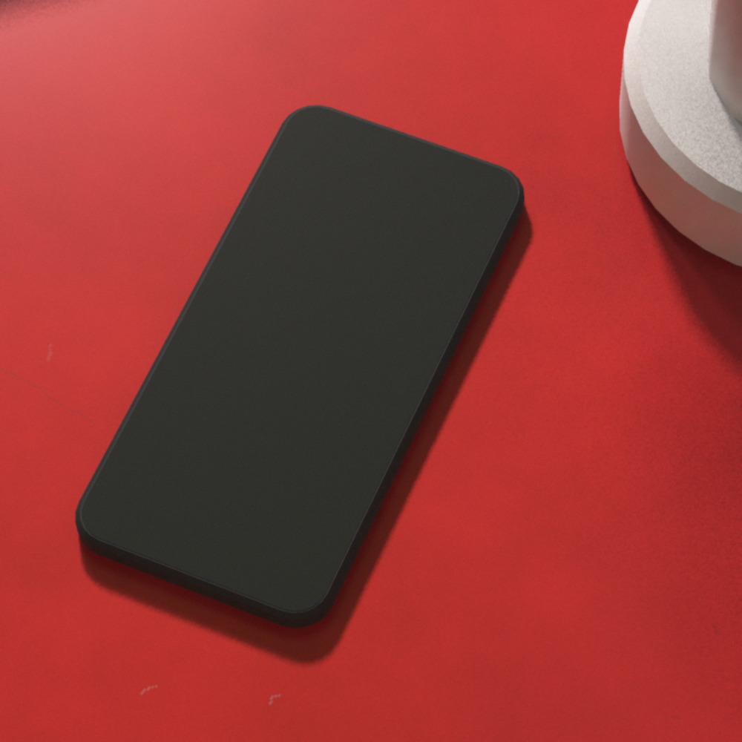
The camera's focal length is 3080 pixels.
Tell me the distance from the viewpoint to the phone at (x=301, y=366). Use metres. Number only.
0.885
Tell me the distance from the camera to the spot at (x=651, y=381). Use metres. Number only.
0.889
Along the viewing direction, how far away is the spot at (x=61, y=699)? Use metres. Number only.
0.843
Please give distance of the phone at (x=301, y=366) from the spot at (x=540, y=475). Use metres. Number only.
0.076
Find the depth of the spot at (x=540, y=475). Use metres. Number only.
0.875
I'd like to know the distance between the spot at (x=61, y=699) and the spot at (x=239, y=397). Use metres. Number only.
0.102
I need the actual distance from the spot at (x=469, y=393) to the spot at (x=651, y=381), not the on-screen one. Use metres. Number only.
0.053
